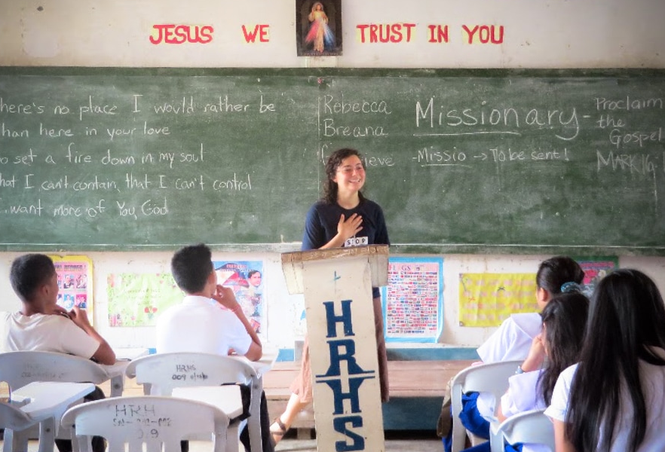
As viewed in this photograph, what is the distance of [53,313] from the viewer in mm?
2852

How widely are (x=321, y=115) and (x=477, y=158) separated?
97 cm

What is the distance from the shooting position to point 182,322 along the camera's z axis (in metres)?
2.75

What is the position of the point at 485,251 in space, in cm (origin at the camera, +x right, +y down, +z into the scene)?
(92, 15, 440)

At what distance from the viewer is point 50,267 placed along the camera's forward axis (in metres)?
2.80

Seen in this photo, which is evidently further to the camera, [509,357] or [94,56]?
[94,56]

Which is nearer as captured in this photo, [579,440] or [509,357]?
[579,440]

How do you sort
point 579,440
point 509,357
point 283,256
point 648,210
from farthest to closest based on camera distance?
point 648,210, point 509,357, point 283,256, point 579,440

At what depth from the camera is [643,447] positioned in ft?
5.16

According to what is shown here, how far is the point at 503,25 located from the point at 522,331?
228cm

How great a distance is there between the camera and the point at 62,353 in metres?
2.59

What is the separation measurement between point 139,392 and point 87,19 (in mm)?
2228

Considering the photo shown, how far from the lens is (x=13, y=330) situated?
2.74 metres

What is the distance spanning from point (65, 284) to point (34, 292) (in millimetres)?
1778

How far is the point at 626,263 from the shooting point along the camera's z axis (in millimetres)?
4469

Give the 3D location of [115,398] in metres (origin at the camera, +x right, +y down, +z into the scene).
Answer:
(-0.55, 0.44, 1.86)

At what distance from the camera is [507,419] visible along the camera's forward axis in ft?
6.77

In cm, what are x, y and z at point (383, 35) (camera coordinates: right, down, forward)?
(30, -115, 438)

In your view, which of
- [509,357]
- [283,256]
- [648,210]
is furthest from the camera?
[648,210]

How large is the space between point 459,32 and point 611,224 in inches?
57.6

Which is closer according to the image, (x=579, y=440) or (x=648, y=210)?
(x=579, y=440)

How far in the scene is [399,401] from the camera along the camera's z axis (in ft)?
12.5

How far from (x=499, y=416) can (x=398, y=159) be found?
2308 millimetres
